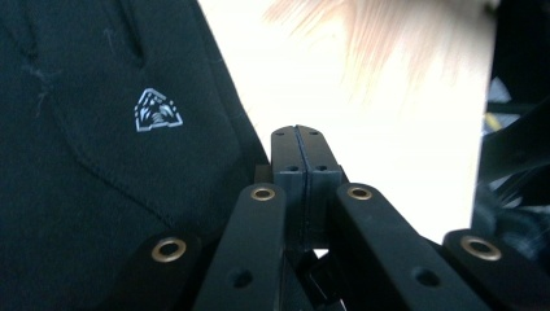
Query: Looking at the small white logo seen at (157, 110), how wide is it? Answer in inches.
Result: 0.5 in
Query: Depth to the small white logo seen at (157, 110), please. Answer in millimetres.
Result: 102 mm
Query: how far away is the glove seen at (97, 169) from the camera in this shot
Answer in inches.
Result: 3.5 in
